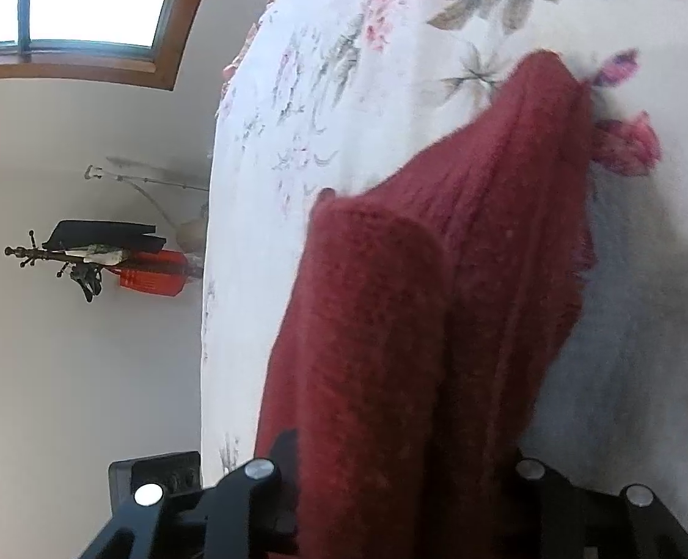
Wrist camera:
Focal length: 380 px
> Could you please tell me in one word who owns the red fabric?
Unknown
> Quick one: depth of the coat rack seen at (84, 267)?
1971 millimetres.
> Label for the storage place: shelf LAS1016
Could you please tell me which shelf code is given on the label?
LAS1016
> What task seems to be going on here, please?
Handling or folding a cloth
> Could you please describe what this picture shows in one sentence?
A black gripper is at a piece of dark red fabric lying on a white floral-patterned cloth, with a window and a coat rack with items hanging on it in the background of the sideways view.
